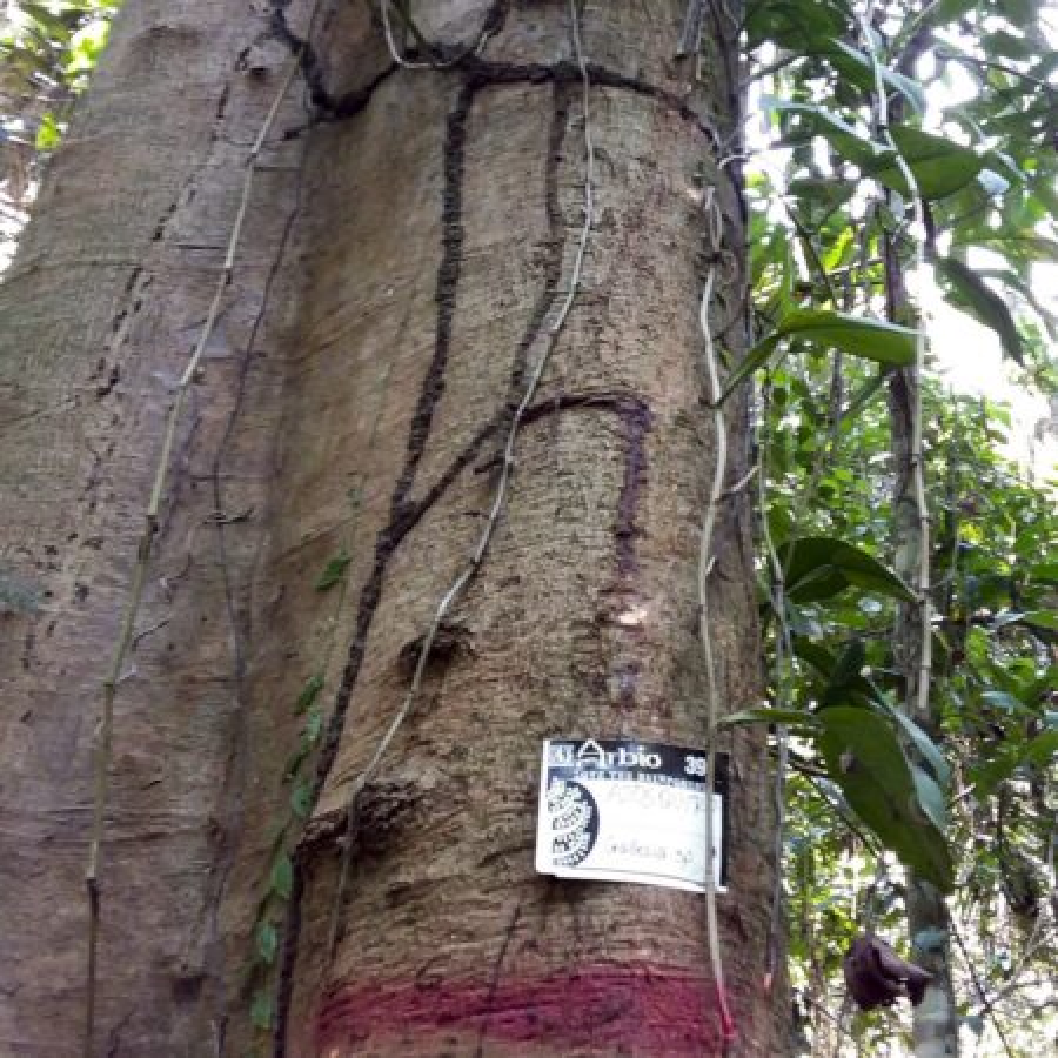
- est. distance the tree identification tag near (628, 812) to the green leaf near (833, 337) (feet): 1.2
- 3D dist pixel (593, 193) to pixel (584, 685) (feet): 1.5
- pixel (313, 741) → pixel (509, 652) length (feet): 0.6
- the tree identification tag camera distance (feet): 4.5
